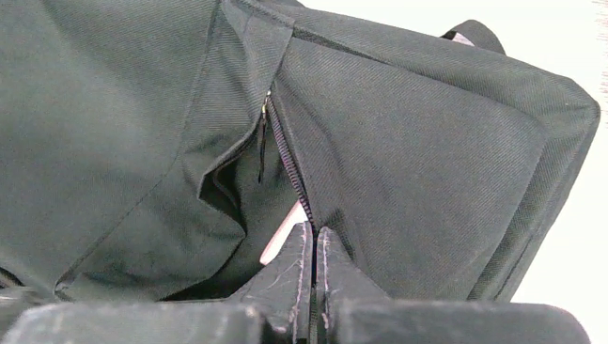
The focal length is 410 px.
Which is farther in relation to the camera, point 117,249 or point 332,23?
point 117,249

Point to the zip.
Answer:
[285,163]

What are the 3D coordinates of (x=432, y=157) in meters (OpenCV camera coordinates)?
(0.060, -0.007, 0.186)

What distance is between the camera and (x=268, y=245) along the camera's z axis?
0.23 metres

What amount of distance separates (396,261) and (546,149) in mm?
94

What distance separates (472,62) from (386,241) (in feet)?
0.31

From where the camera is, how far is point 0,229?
0.23 meters

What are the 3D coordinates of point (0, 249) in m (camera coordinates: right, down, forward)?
(-0.168, 0.043, 0.229)

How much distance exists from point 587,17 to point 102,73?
1.191ft

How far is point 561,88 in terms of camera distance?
0.19m

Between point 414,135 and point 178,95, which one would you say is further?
point 178,95

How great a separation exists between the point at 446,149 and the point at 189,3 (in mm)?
149

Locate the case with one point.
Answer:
[285, 238]

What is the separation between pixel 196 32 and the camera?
8.47 inches

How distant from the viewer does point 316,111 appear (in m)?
0.18

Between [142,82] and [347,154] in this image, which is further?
[142,82]

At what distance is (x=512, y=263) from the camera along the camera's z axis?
199mm

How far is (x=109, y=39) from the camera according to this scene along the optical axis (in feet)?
0.75

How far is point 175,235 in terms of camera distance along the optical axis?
23.0 cm
